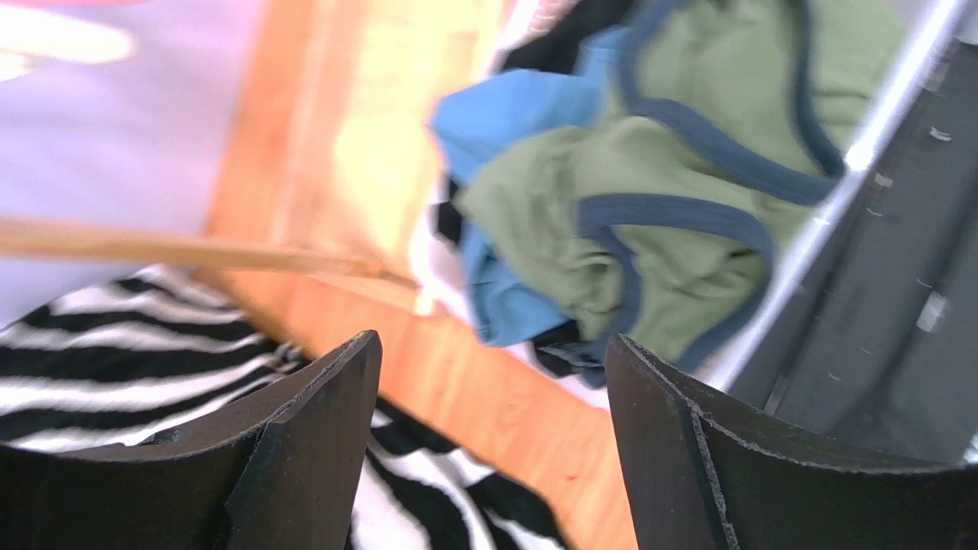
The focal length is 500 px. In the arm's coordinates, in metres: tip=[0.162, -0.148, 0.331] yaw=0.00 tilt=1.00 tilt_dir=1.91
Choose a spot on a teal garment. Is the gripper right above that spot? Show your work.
Teal garment: at (718, 58)
Going straight down, the gripper lands at: (666, 315)
Offset right in the image ≈ 0.055 m
Offset up in the image ≈ 0.136 m
Image right, in the arm's axes = (cos(yaw), sin(yaw)) = (cos(0.00), sin(0.00)) = (1.000, 0.000)
Image up, in the arm's axes = (-sin(yaw), cos(yaw)) = (0.000, 1.000)
Move = offset right · image right + offset up · image up = 0.055 · (1.000, 0.000) + 0.136 · (0.000, 1.000) = (0.055, 0.136) m
Goal = tip + move = (0.162, -0.148) + (0.055, 0.136) = (0.217, -0.012) m
Distance to move = √(0.055² + 0.136²) = 0.147 m
Lined up (within 0.02 m)? 0.147 ≥ 0.02, so no
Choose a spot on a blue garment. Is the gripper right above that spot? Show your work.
Blue garment: at (528, 101)
Going straight down, the gripper lands at: (666, 315)
Offset right in the image ≈ -0.063 m
Offset up in the image ≈ 0.144 m
Image right, in the arm's axes = (cos(yaw), sin(yaw)) = (cos(0.00), sin(0.00)) = (1.000, 0.000)
Image up, in the arm's axes = (-sin(yaw), cos(yaw)) = (0.000, 1.000)
Move = offset right · image right + offset up · image up = -0.063 · (1.000, 0.000) + 0.144 · (0.000, 1.000) = (-0.063, 0.144) m
Goal = tip + move = (0.162, -0.148) + (-0.063, 0.144) = (0.099, -0.004) m
Distance to move = √((-0.063)² + 0.144²) = 0.157 m
Lined up (within 0.02 m)? 0.157 ≥ 0.02, so no
